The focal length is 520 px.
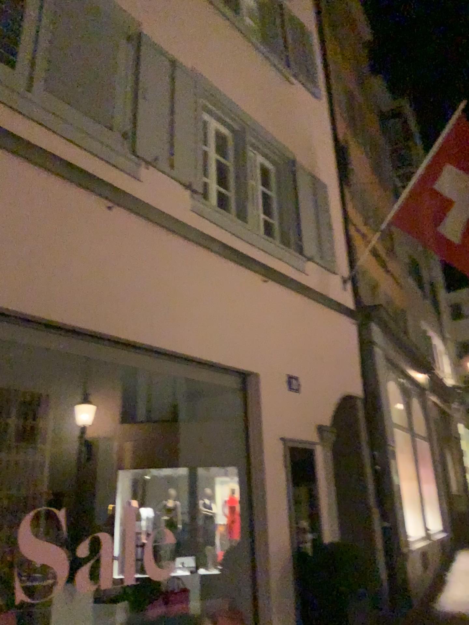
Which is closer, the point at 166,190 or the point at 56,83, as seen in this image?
the point at 56,83

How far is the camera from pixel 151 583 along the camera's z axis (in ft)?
11.9

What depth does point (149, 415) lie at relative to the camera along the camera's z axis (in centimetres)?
475

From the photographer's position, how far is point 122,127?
402 centimetres

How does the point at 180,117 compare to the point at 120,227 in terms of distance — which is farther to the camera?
the point at 180,117

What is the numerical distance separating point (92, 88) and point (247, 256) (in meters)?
1.93

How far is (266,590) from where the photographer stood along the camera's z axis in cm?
407

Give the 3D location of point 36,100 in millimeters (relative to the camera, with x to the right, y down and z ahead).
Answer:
(-1298, -1358, 3449)

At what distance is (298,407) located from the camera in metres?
4.93

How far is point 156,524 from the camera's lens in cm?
425

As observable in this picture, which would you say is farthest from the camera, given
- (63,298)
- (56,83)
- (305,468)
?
(305,468)

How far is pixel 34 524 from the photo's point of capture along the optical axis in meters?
3.67

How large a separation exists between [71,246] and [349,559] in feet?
10.3

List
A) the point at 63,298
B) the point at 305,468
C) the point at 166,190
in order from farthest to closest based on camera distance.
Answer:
1. the point at 305,468
2. the point at 166,190
3. the point at 63,298

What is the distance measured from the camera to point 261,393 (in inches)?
181

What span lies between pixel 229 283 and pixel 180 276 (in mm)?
618

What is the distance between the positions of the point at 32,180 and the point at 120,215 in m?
0.70

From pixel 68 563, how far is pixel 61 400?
1.56 metres

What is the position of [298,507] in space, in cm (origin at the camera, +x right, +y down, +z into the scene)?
(54, 168, 436)

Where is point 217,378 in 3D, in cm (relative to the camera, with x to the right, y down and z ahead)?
(-14, 62, 443)

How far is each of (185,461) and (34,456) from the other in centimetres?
140

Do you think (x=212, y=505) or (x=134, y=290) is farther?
(x=212, y=505)

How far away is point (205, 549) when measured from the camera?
4461mm
